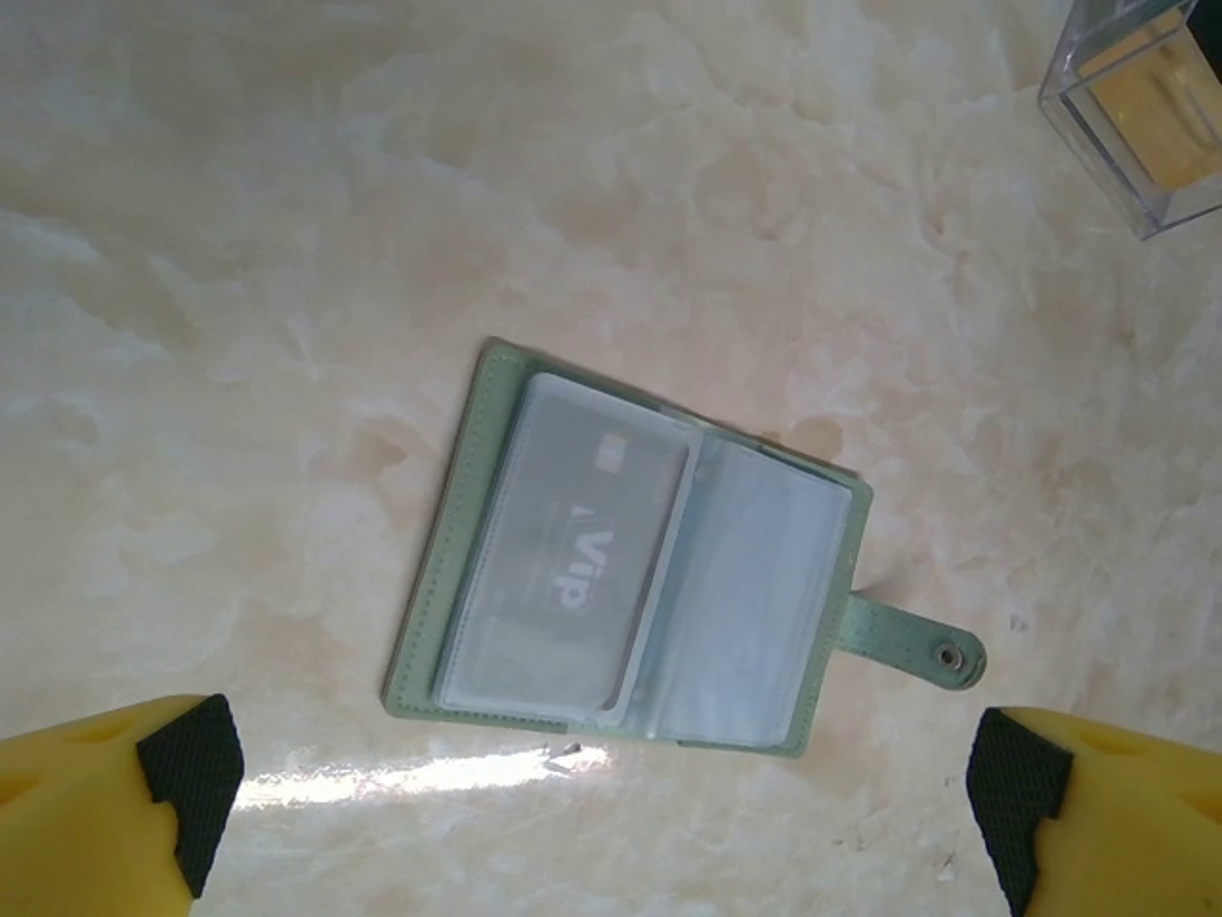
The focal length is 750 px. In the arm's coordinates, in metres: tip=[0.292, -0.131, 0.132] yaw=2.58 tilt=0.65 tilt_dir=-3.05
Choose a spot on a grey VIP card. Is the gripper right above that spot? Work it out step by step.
Grey VIP card: pixel (587, 486)
Where the gripper would land: (366, 564)
Gap right in the image ≈ 0.061 m
Gap up in the image ≈ 0.018 m
Image right, in the arm's axes = (cos(yaw), sin(yaw)) = (cos(2.58), sin(2.58)) = (-0.846, 0.533)
Image up, in the arm's axes = (-sin(yaw), cos(yaw)) = (-0.533, -0.846)
Move = gap right × image right + gap up × image up = 0.061 × (-0.846, 0.533) + 0.018 × (-0.533, -0.846) = (-0.061, 0.017) m
New position = tip + move = (0.292, -0.131) + (-0.061, 0.017) = (0.231, -0.114) m
Distance to move = √((-0.061)² + 0.017²) = 0.063 m
Lined up (within 0.02 m)? 0.063 ≥ 0.02, so no
